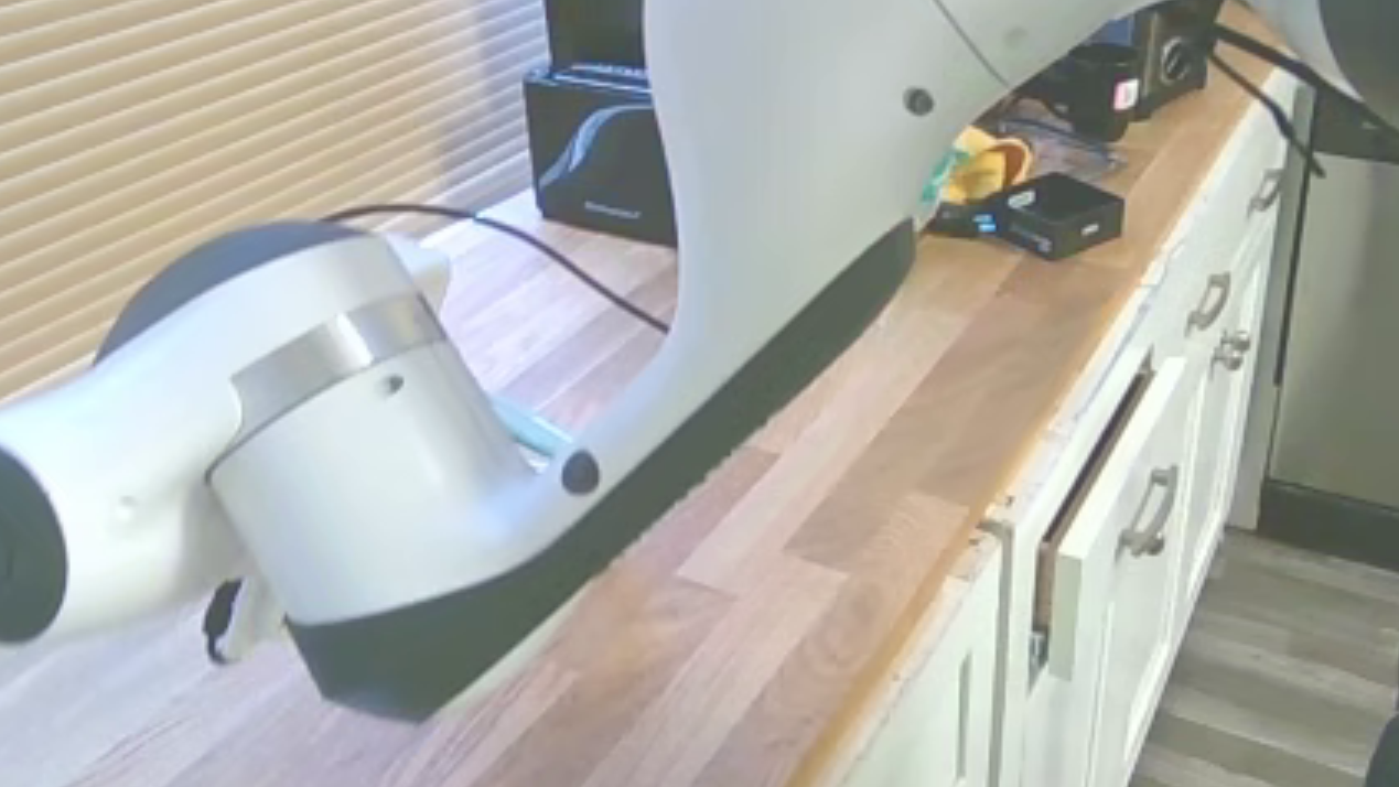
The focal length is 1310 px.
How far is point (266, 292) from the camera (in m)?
0.426
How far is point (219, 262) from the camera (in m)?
0.435
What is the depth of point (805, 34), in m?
0.334
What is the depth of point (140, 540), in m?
0.423
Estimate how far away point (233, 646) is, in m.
0.604
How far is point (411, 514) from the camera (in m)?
0.420
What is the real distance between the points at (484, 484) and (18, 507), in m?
0.141
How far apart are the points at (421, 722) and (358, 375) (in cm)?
11.8
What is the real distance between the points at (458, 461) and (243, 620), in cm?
22.2
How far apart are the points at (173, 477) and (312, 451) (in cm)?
4.5
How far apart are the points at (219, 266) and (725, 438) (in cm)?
18.2
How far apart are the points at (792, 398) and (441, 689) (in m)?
0.152
